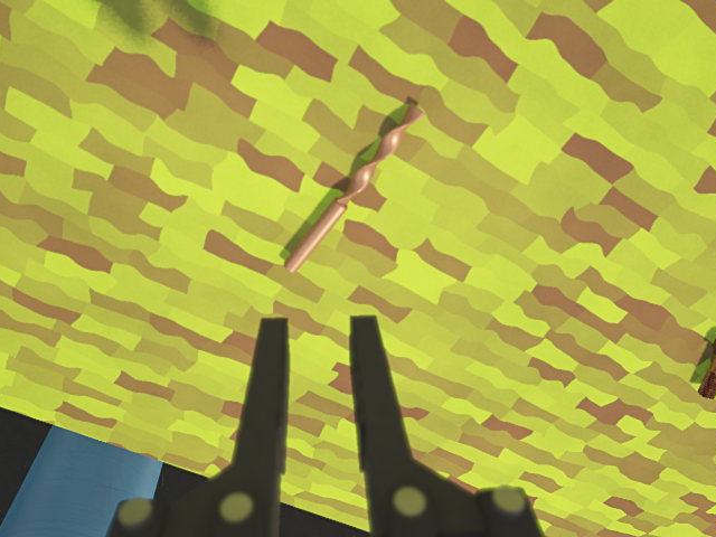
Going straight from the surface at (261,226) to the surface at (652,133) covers 15.9 centimetres.
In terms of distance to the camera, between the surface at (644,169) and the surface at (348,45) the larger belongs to the surface at (644,169).
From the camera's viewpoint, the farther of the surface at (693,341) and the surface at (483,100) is the surface at (693,341).
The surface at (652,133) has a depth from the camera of 21.9 centimetres.
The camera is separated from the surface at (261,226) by 22.7 centimetres.
